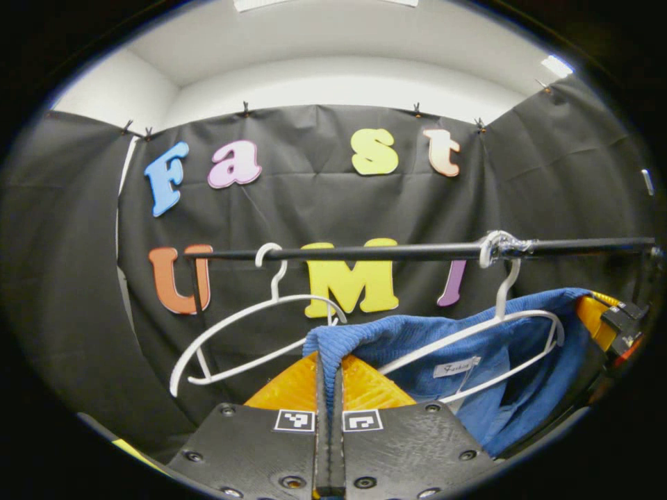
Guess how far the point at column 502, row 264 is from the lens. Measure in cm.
Depth: 75.7 centimetres.

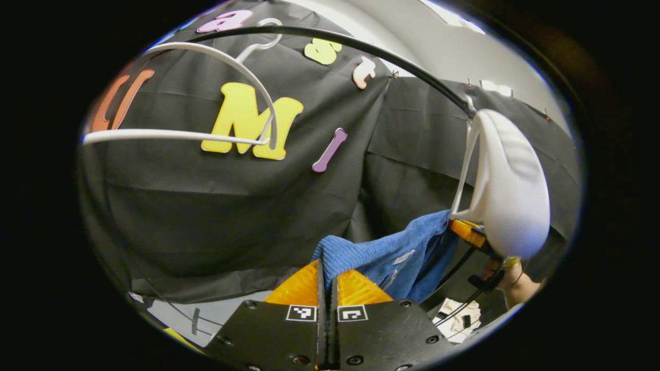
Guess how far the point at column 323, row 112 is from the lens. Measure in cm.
Depth: 64.2 centimetres.

